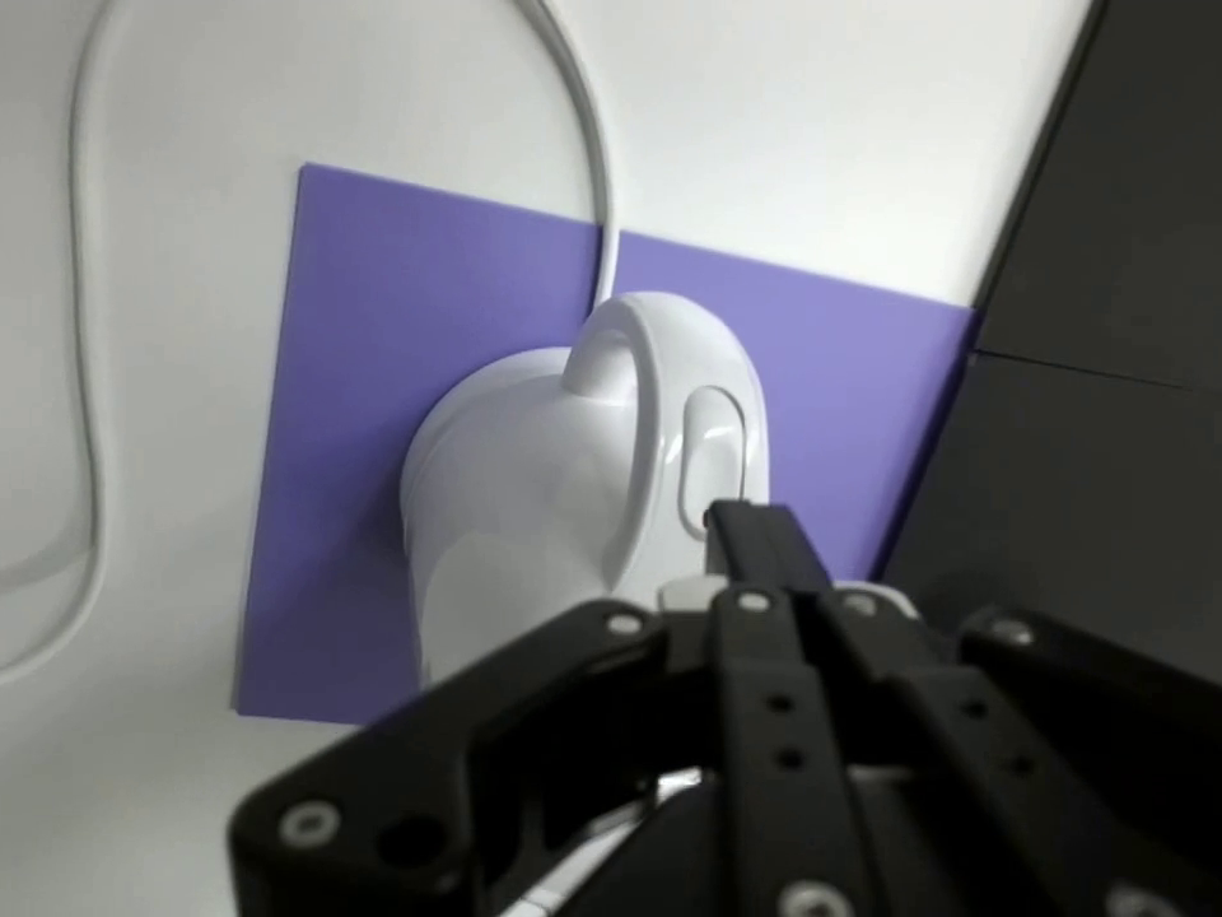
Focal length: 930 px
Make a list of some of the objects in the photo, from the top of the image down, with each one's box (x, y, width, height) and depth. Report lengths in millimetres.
purple square mat: [235, 166, 735, 557]; 370 mm
white electric kettle: [401, 293, 368, 388]; 279 mm

